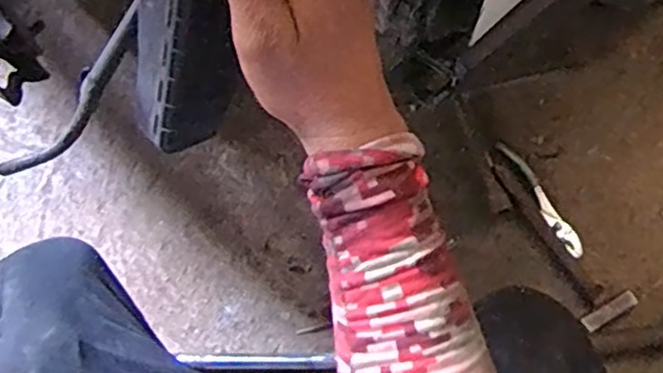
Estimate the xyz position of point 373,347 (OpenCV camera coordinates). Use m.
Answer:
(0.020, 0.076, 0.319)

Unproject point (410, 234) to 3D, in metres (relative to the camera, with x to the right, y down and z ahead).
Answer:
(0.037, 0.022, 0.314)

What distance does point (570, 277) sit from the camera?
36.54 inches

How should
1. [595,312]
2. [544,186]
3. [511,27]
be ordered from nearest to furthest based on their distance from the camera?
[511,27], [595,312], [544,186]

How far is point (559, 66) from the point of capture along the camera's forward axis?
106.3 cm

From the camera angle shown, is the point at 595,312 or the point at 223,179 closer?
the point at 595,312

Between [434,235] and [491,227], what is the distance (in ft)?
2.14

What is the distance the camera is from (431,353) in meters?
0.31

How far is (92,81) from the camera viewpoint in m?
0.36

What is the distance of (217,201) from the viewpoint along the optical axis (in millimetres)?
1000

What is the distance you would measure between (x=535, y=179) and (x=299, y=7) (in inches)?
30.45

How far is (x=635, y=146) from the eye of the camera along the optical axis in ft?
3.31

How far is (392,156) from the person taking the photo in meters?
0.31

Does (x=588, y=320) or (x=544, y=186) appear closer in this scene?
(x=588, y=320)

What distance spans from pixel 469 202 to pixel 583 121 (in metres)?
0.24

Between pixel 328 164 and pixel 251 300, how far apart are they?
0.66 m

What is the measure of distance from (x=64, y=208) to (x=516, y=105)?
0.71m

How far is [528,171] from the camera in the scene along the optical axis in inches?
38.82

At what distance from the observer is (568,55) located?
105.6 cm

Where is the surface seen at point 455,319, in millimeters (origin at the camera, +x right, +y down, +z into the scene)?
(59, 64, 320)

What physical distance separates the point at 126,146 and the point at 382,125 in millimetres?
797

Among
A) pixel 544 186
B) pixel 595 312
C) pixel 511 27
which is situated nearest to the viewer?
pixel 511 27
